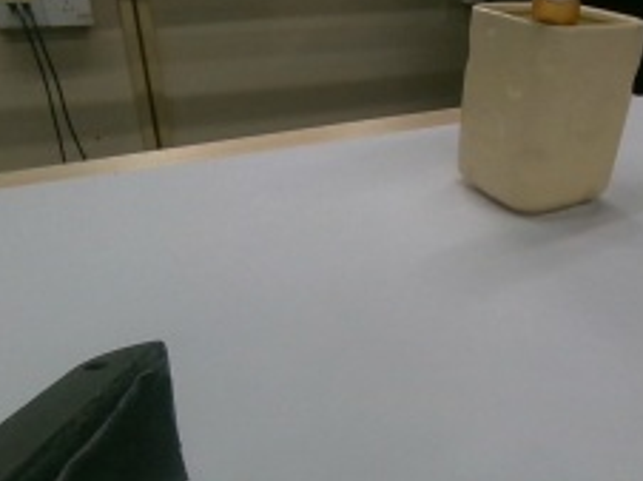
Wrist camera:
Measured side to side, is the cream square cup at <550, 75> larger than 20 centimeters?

no

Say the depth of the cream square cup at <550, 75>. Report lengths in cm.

The depth is 32.8 centimeters.

